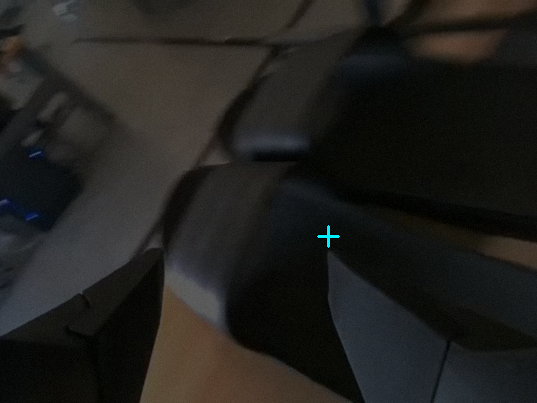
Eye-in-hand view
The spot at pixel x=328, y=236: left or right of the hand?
right

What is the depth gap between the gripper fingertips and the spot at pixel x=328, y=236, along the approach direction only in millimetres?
69 mm

